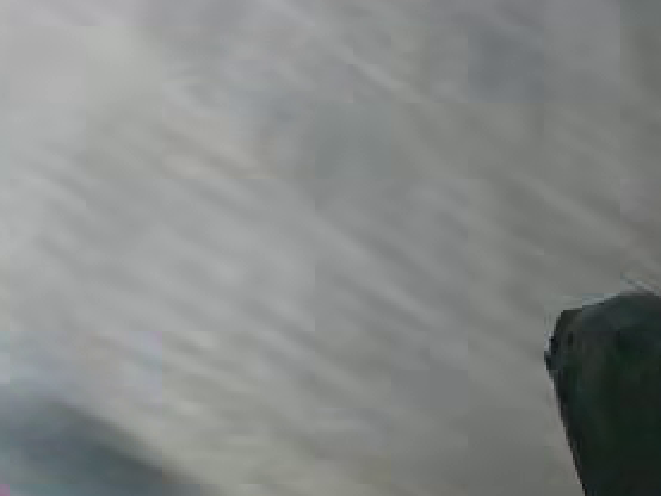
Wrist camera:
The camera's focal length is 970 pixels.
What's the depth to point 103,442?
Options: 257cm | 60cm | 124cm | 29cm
29cm
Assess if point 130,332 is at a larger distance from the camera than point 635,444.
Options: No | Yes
Yes
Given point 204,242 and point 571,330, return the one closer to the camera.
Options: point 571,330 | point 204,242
point 571,330
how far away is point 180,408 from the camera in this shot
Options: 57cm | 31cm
31cm
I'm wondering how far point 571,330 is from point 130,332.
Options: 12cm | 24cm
24cm
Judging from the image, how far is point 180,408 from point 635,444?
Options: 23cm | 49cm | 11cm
23cm
